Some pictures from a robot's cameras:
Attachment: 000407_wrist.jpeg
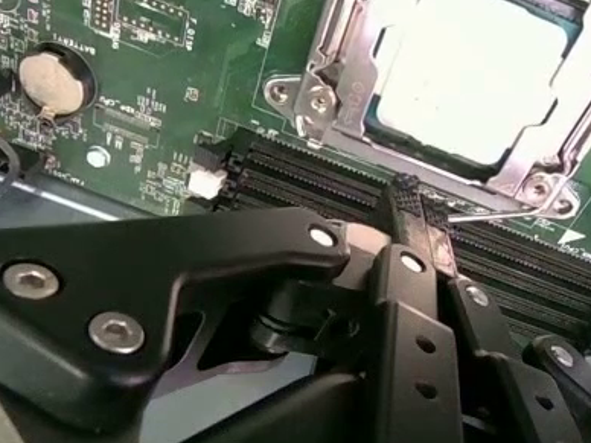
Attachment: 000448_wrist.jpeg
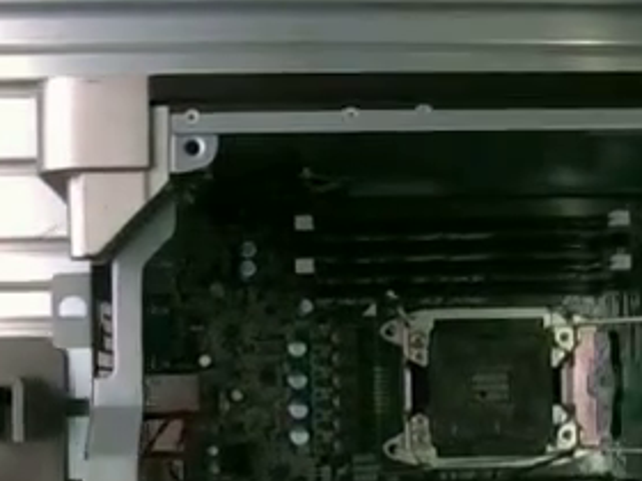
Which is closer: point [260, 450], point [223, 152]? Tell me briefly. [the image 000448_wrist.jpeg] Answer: Point [223, 152] is in front.
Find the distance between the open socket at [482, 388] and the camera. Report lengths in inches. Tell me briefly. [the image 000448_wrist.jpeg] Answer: Approximately 17in.
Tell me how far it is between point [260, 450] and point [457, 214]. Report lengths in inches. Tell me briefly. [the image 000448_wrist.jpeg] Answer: approx 6in
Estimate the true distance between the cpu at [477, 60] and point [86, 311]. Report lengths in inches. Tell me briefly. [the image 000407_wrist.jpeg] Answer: 5in
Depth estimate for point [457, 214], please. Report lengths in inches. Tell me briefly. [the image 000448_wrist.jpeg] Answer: Looks like 17in.
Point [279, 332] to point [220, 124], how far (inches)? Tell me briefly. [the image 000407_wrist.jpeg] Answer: Straight line: 4in.
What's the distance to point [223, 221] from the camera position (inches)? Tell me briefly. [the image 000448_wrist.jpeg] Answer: It's 17in away.
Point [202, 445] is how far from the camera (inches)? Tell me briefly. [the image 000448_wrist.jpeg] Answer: 16in from the camera.
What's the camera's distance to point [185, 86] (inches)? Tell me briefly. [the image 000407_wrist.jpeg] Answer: It's about 7in away.
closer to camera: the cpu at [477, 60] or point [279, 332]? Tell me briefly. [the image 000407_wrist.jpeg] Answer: Point [279, 332] is nearer.
